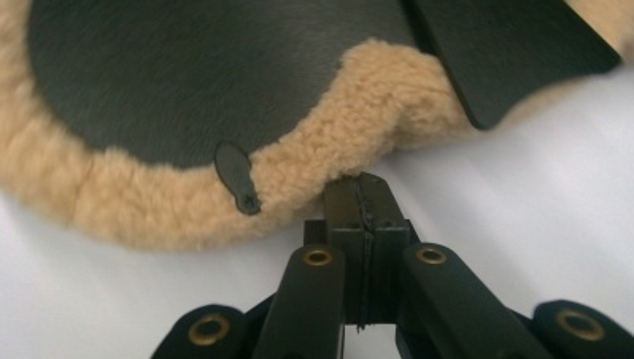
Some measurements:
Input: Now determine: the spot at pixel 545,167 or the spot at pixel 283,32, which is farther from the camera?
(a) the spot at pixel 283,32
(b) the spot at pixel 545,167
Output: b
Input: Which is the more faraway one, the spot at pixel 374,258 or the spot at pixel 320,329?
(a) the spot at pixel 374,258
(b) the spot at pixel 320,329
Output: a
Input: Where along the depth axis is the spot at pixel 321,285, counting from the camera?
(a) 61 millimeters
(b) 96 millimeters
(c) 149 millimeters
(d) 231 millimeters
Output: a
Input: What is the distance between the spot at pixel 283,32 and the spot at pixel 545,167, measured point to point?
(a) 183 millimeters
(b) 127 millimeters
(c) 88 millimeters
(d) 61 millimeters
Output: b
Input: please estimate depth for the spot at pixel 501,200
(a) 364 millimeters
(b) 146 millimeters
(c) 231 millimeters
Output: b
